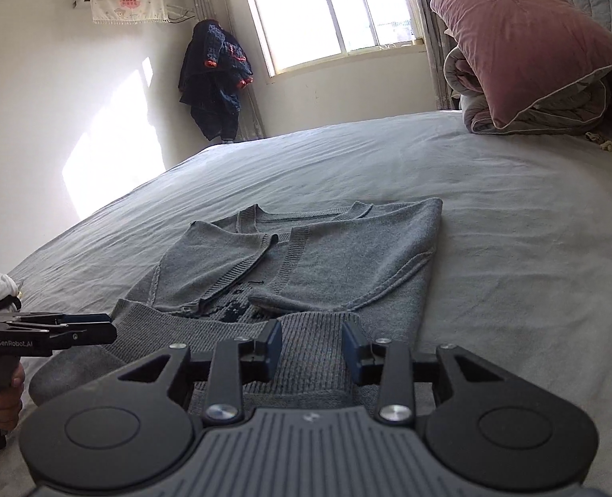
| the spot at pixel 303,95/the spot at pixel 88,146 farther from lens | spot at pixel 303,95 |
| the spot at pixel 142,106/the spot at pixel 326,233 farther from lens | spot at pixel 142,106 |
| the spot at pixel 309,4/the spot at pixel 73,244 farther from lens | spot at pixel 309,4 |
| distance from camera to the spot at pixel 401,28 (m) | 1.79 |
